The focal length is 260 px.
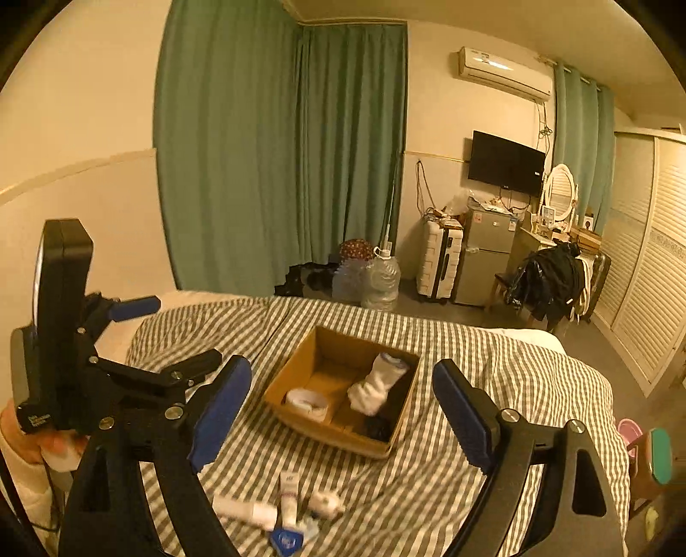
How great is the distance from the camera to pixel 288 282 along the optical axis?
7.191 feet

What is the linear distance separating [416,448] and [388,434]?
58 millimetres

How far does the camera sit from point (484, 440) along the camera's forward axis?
0.064 m

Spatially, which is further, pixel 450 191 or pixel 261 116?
pixel 450 191

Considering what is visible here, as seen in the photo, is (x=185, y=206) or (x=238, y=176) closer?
(x=185, y=206)

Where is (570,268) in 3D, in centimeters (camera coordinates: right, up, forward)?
(120.8, 10.1, 101.4)

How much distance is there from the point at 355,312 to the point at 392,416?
33.4 centimetres

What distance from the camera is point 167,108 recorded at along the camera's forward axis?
26.28 inches

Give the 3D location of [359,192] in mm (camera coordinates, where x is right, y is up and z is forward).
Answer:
(161, 867, 2303)

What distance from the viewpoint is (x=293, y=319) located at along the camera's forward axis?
67.5 cm

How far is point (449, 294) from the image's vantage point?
200.6 cm

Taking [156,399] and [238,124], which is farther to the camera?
[238,124]

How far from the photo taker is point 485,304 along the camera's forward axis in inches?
77.94

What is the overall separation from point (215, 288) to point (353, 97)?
6.322 feet

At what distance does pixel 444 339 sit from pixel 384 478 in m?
0.362

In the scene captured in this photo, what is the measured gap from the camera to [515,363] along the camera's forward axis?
1.715 feet

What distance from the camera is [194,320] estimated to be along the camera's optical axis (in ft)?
1.805

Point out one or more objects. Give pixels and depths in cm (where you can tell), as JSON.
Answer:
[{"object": "white tube", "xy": [288, 497], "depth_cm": 31.2}, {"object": "blue-labelled packet", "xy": [287, 540]}, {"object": "white bottle", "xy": [244, 512]}]
